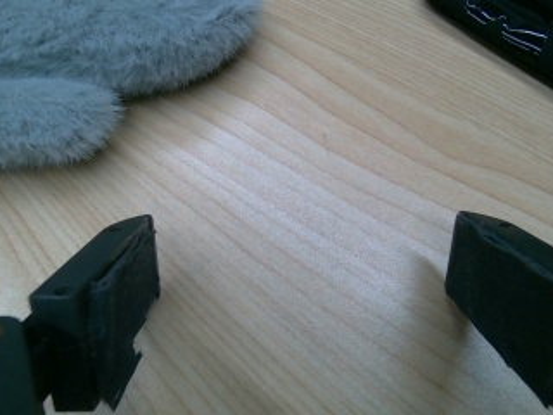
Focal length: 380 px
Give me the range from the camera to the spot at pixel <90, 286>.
0.060 m

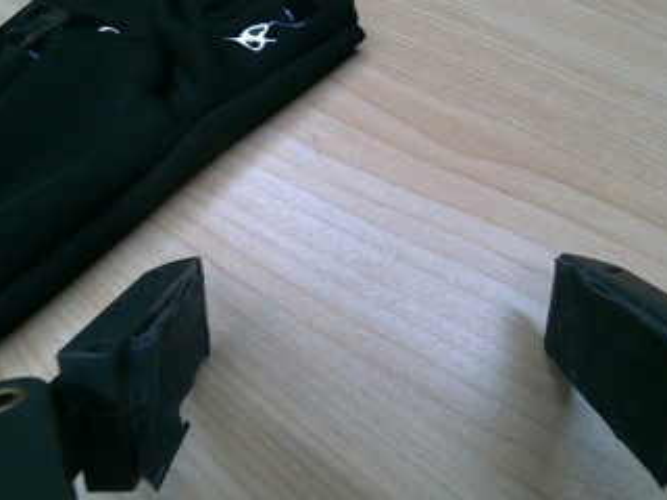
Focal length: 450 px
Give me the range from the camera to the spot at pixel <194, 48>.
0.131 m

